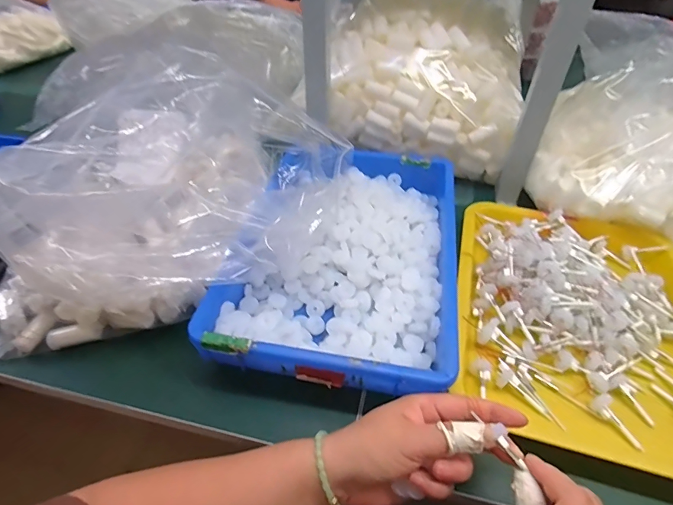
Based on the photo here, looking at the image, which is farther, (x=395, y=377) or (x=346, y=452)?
(x=395, y=377)

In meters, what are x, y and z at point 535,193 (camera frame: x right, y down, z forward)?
(0.276, -0.082, 0.563)

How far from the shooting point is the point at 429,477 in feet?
0.984

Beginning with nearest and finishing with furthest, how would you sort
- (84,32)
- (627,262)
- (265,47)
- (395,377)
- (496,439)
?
(496,439), (395,377), (627,262), (265,47), (84,32)

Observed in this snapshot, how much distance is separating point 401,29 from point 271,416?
1.819 feet

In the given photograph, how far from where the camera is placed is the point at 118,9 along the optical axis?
906mm

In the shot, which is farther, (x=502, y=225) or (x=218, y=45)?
(x=218, y=45)

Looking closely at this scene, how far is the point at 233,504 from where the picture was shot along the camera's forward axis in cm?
30.7

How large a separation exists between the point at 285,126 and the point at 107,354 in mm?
340

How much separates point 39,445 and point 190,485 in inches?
40.15

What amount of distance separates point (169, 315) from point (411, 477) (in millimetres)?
284

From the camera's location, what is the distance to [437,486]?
11.75 inches

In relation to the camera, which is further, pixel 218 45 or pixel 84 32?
pixel 84 32

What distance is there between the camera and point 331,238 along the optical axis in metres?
0.498

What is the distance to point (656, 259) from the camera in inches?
20.10

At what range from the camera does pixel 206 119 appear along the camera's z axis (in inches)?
19.54

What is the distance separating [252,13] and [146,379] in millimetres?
690

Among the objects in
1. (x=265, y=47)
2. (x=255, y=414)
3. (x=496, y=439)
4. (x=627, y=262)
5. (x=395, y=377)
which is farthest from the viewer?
(x=265, y=47)

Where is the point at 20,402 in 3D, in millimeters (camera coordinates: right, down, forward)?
(-837, 397, 1075)

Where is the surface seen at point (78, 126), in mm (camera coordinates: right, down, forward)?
(-255, -125, 401)

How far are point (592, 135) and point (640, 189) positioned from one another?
11.3cm

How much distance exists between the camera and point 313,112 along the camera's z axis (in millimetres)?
608

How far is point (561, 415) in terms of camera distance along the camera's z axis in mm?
375
